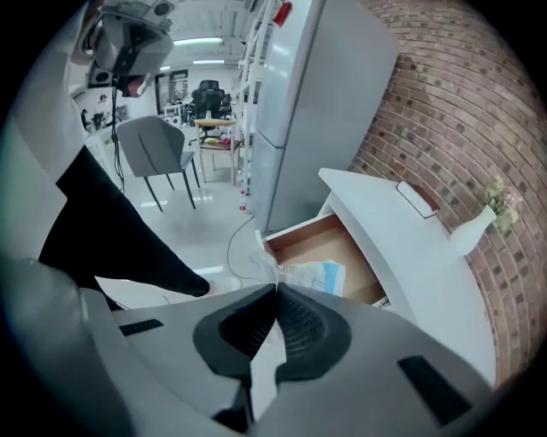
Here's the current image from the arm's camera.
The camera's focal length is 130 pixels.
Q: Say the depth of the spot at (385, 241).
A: Approx. 194 millimeters.
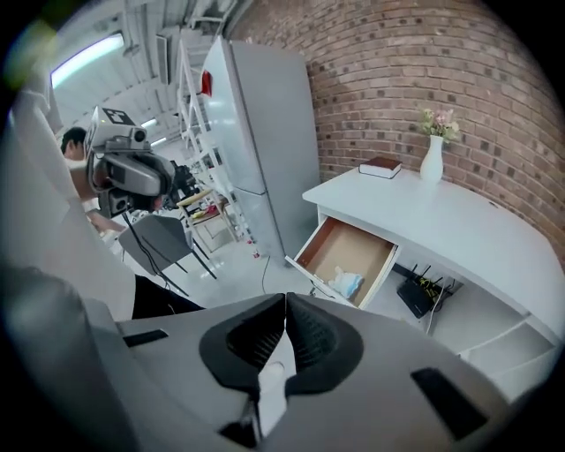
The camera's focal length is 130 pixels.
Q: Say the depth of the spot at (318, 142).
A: Approx. 957 millimeters.
